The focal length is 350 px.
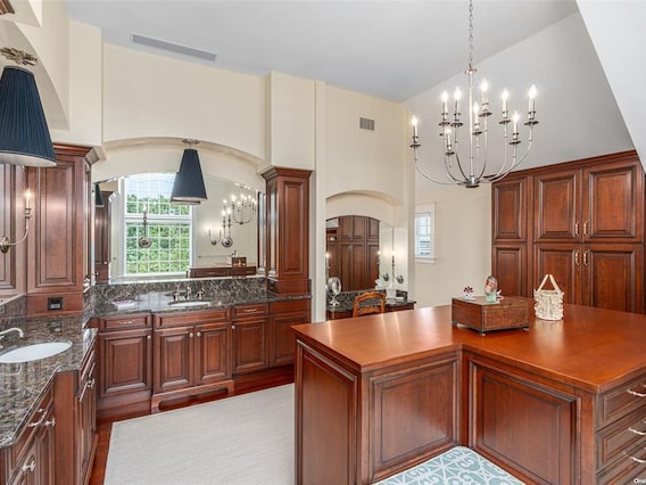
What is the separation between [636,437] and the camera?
163 cm

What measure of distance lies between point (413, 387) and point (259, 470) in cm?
150

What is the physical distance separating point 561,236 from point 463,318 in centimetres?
269

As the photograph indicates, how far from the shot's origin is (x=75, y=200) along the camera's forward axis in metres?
3.09

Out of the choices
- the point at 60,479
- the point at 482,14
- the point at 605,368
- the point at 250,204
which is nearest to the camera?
the point at 605,368

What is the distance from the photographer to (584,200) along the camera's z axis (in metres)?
3.85

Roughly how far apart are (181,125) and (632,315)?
437 cm

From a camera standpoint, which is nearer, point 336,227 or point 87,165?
point 87,165

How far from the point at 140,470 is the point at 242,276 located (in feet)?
8.07

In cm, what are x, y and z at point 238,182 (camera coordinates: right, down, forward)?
(-111, -78, 452)

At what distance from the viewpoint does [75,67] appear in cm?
312

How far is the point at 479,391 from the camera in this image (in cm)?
178

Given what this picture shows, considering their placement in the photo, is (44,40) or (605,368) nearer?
(605,368)

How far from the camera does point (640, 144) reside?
3.10 metres

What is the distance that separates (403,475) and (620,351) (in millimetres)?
1224

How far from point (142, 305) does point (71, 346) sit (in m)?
1.34

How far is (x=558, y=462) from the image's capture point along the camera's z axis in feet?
4.85

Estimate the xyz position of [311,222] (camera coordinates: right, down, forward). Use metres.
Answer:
(-0.16, -0.25, 4.47)

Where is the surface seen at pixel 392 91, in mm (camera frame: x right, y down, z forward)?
(925, -2009, 4690)

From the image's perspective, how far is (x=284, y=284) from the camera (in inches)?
167

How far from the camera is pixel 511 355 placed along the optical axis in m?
1.66

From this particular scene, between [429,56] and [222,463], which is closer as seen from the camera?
[222,463]

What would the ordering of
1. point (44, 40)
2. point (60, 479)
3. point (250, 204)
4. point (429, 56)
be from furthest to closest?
1. point (250, 204)
2. point (429, 56)
3. point (44, 40)
4. point (60, 479)
